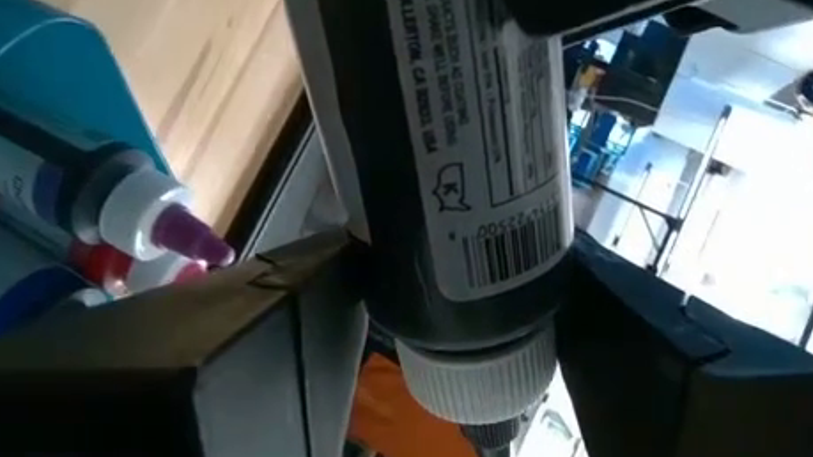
From the fingertips, the distance to the bottle seen at column 80, row 179 comes to 12.4 cm.
Relative to the camera, the white cap seen at column 477, row 388 sits at a depth of 8.9 cm.
Pointing the fingers straight at the white cap seen at column 477, row 388 calls for a shift of 0.0 cm to the right and 1.0 cm down.
